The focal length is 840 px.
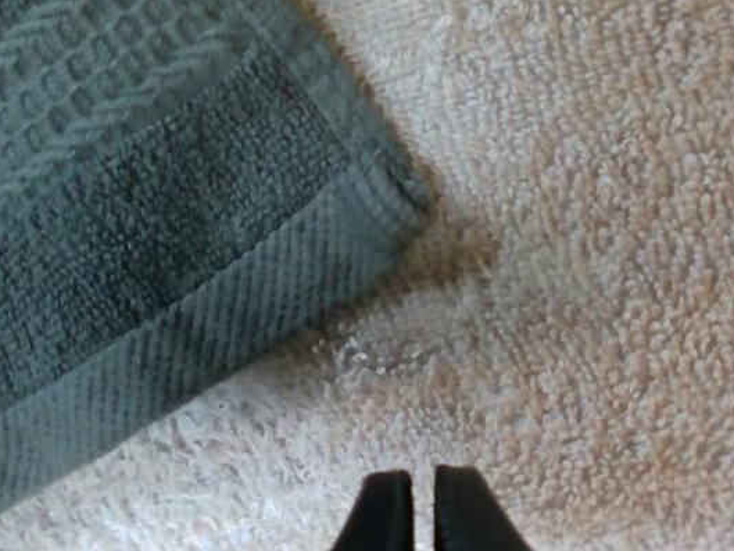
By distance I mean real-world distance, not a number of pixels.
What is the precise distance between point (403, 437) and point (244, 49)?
0.082 metres

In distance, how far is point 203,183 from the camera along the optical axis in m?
0.166

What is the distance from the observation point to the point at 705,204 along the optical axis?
0.154 m

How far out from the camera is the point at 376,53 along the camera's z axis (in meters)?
0.157

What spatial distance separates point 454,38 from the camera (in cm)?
15.4

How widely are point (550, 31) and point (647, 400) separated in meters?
0.072

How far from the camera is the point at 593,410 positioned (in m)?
0.165

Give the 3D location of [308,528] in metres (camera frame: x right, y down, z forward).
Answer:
(-0.012, 0.053, 0.179)

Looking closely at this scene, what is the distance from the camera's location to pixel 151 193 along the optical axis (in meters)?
0.165

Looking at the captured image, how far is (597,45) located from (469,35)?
0.023 metres

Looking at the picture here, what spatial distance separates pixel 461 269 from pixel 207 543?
82 mm

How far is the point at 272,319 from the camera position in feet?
0.554

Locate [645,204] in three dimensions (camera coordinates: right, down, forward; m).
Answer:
(0.051, -0.013, 0.155)

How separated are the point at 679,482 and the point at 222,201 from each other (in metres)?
0.105

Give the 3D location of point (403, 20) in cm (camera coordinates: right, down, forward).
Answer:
(0.7, -4.7, 15.5)

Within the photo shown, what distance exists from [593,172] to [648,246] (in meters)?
0.017

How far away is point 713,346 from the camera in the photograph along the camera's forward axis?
0.160 m

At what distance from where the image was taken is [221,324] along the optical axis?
170mm
